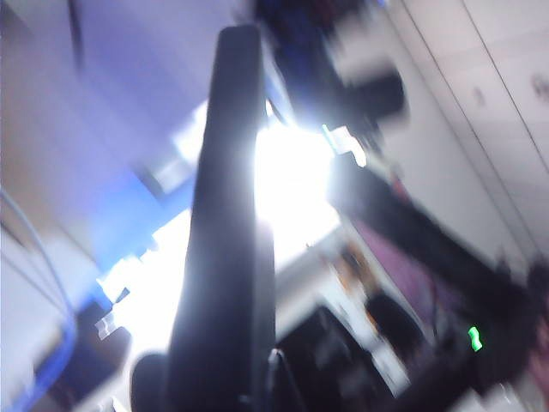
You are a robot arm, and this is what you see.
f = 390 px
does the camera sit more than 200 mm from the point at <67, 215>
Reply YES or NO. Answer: YES
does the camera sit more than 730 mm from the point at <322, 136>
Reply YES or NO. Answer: NO
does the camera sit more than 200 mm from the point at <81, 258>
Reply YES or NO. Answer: YES
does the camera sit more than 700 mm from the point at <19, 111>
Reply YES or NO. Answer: NO
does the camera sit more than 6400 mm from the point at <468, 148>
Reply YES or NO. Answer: NO
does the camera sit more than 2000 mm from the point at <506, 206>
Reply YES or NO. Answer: YES
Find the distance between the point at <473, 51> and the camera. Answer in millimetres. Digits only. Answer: 2746
